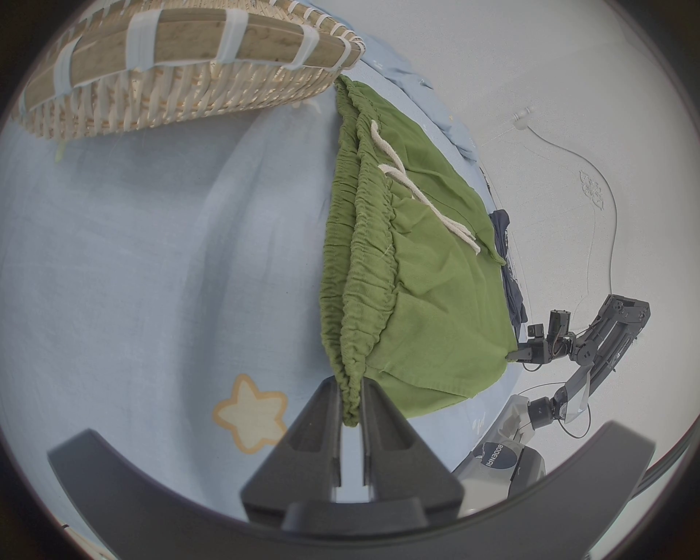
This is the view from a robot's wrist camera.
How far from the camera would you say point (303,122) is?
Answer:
Roughly 13.2 cm
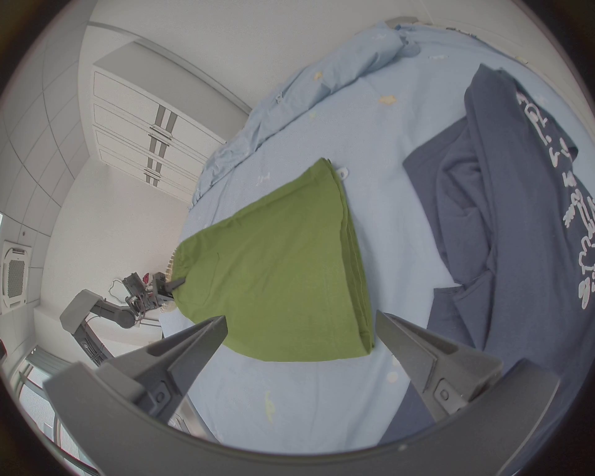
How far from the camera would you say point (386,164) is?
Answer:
Roughly 18.2 cm
